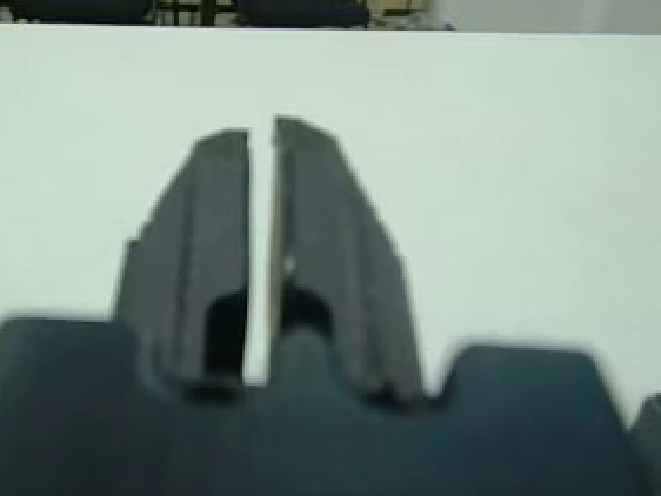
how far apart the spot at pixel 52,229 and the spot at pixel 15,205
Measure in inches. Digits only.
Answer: 1.2
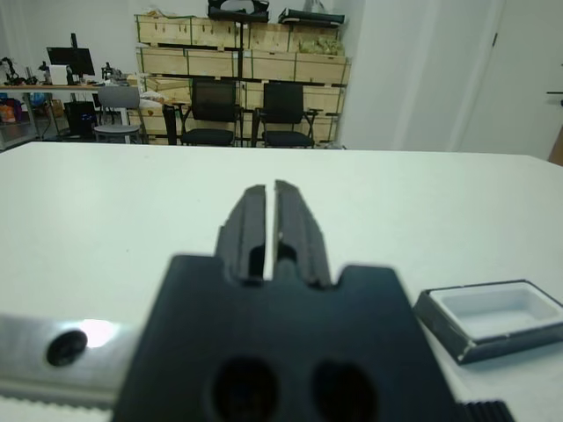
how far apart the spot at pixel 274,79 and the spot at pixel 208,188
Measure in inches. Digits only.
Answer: 106.0
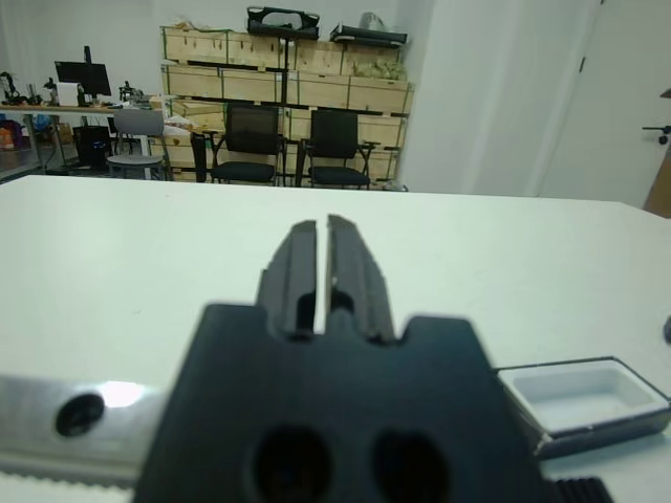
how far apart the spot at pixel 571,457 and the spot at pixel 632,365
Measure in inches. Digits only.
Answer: 5.3
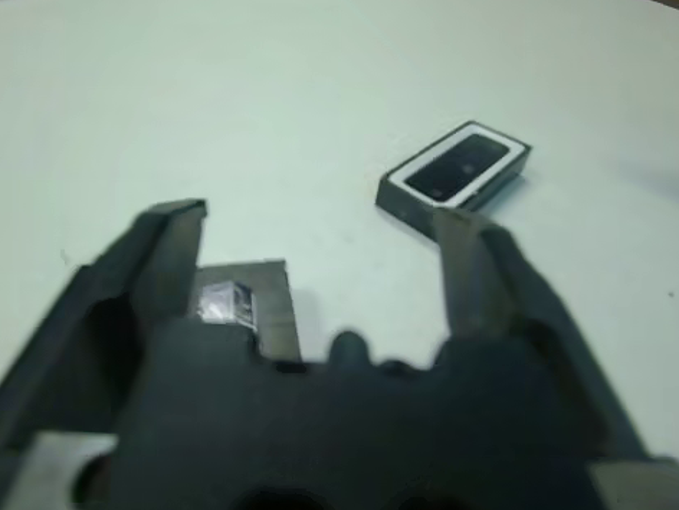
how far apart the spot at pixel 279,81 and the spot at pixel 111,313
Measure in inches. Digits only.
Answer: 13.7
